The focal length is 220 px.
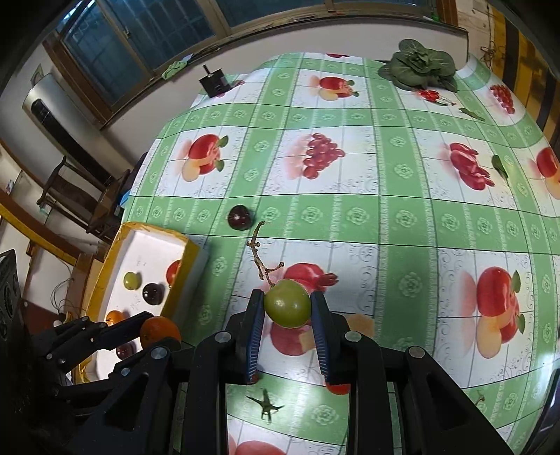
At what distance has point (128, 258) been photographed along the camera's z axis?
0.287 metres

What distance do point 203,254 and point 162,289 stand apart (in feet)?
0.270

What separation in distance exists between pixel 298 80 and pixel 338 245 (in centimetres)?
35.6

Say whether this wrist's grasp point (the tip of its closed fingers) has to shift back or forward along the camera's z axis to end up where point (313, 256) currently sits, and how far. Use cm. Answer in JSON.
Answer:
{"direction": "forward", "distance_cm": 8.1}

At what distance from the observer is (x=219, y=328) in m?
0.204

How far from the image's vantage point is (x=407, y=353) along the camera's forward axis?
6.5cm

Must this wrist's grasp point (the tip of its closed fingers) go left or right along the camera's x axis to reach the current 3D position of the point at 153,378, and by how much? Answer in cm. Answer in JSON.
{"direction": "left", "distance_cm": 4.5}

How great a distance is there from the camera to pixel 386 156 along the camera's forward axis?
0.238 m

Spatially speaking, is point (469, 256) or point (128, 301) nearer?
point (469, 256)

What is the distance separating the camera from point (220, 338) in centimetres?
7.7

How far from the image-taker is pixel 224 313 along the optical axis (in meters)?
0.210

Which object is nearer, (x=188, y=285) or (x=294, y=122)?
(x=188, y=285)

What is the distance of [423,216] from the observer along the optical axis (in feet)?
0.626

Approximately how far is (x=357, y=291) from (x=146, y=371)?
171 mm

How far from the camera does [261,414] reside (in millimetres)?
151

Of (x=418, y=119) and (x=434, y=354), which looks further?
(x=418, y=119)

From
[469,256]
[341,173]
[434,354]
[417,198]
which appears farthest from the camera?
[341,173]

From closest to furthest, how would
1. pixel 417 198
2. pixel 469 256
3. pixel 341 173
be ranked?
pixel 469 256, pixel 417 198, pixel 341 173

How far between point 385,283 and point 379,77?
43.7 cm

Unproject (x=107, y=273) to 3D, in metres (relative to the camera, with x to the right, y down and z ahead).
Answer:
(-0.293, 0.054, 0.263)

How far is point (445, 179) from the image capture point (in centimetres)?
20.0

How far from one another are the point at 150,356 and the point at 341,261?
17.4 cm

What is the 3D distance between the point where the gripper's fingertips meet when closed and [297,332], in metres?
0.070

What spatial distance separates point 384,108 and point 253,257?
319 millimetres

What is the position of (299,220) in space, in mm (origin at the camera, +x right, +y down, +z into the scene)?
(14, -22, 233)

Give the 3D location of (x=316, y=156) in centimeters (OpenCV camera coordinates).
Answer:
(4.1, -11.2, 27.0)

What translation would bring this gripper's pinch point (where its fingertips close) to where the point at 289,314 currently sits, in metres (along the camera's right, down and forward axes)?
(0.001, 0.003, -0.018)
